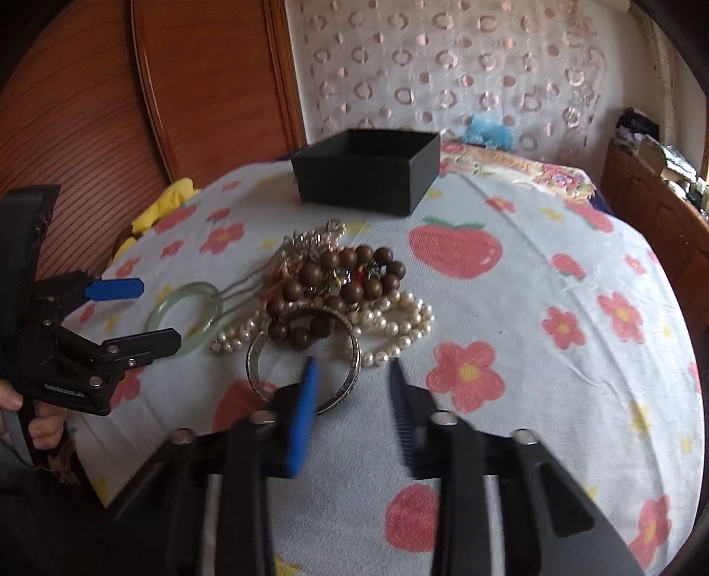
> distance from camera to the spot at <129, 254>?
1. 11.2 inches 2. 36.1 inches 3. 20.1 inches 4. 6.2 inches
1
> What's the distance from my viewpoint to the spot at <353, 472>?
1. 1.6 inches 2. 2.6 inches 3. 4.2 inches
3
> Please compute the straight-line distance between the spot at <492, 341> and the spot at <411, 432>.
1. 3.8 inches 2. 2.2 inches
1
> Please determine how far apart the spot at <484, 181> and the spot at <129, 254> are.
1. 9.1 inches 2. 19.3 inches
2
